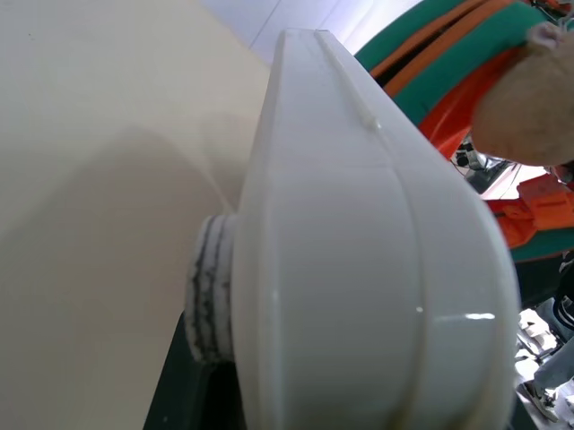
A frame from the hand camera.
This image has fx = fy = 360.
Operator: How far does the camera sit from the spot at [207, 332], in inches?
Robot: About 2.5 inches
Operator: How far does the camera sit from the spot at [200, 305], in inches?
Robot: About 2.4 inches
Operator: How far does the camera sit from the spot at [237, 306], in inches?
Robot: About 2.4 inches
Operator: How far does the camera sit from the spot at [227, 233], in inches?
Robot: About 2.6 inches
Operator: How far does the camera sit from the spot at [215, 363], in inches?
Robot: About 2.6 inches
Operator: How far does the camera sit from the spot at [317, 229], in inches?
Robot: About 2.4 inches
